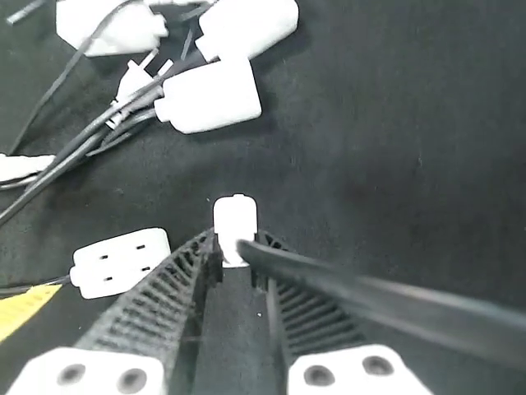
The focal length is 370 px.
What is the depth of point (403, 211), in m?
0.199
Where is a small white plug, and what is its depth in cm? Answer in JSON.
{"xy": [136, 29], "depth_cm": 20.6}
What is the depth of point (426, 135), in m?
0.201
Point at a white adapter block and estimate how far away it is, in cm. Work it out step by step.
Pixel: (108, 267)
Edges: (71, 278), (170, 250)
Span in pixels = √((170 − 71)² + (278 − 250)²) = 103 px
Physical span ≈ 5.5 cm
Distance from the camera = focal length × physical span ÷ span in pixels = 370 × 5.5 ÷ 103 = 19.8 cm
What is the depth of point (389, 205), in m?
0.201
